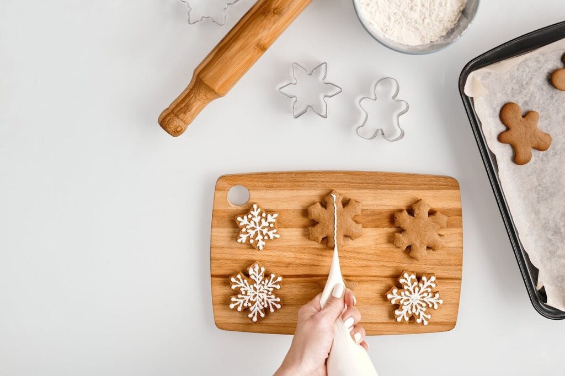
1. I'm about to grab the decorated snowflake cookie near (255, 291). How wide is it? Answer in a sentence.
The width across the decorated snowflake cookie near (255, 291) works out to 65 millimeters.
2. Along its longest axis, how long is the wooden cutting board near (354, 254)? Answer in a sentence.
End to end, the wooden cutting board near (354, 254) spans about 338 millimeters.
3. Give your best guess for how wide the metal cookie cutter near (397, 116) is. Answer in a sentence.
The width of the metal cookie cutter near (397, 116) is 57 millimeters.
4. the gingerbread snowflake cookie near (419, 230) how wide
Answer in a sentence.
The width across the gingerbread snowflake cookie near (419, 230) works out to 70 millimeters.
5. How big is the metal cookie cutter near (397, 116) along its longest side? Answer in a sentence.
The physical length of the metal cookie cutter near (397, 116) comes to roughly 83 millimeters.
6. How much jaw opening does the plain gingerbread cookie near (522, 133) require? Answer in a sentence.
A grasp on the plain gingerbread cookie near (522, 133) requires a jaw opening of about 77 millimeters.
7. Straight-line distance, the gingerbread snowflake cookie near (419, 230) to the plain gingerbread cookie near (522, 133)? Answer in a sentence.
The 3D distance between the gingerbread snowflake cookie near (419, 230) and the plain gingerbread cookie near (522, 133) comes to 180 millimeters.
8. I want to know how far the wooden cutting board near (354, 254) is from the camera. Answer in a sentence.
Measured from the camera, the wooden cutting board near (354, 254) is 821 millimeters away.
